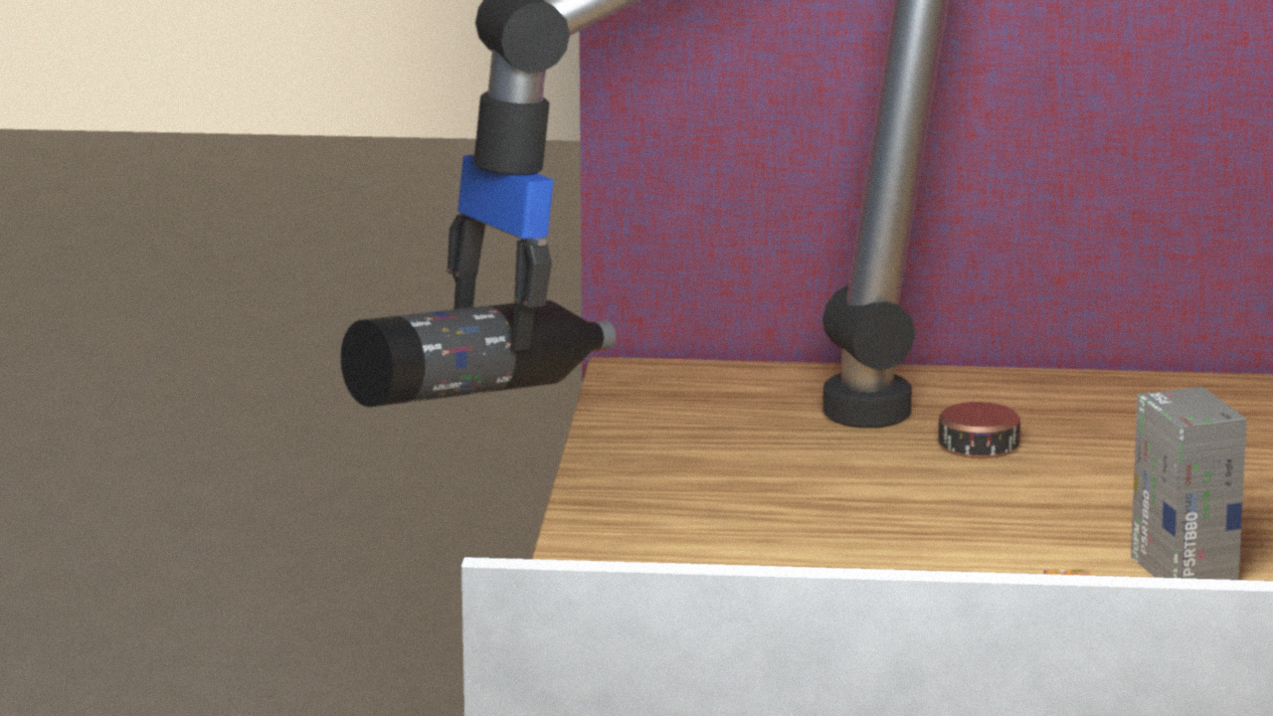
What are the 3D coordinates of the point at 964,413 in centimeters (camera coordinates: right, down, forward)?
(34.2, 5.8, 410.1)

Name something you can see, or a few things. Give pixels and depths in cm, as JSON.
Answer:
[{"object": "bottle", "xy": [462, 352], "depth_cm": 393.1}]

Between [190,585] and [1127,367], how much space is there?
220.4cm

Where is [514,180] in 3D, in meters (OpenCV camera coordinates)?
(-0.122, -0.177, 3.923)

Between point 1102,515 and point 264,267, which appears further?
point 264,267

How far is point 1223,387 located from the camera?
14.033 ft

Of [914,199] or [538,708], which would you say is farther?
[914,199]

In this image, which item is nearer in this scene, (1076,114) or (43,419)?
(1076,114)

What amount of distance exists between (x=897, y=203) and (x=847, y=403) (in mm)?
221

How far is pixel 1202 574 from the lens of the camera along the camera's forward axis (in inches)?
147.09

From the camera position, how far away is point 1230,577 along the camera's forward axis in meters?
3.747

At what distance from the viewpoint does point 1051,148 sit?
426.9 cm

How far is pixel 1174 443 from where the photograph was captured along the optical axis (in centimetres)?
369.3

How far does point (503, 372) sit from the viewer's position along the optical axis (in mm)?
3972

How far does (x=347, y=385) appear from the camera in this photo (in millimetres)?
3937

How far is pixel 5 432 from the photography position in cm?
678.4

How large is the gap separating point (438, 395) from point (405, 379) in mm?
61

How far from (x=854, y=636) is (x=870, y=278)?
0.842m
